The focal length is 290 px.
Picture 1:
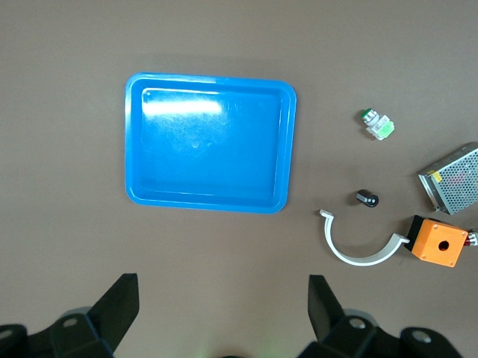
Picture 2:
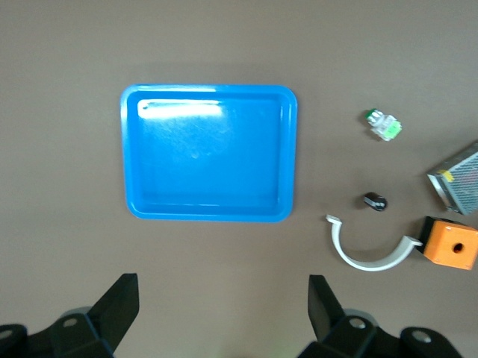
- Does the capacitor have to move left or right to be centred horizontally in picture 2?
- Left
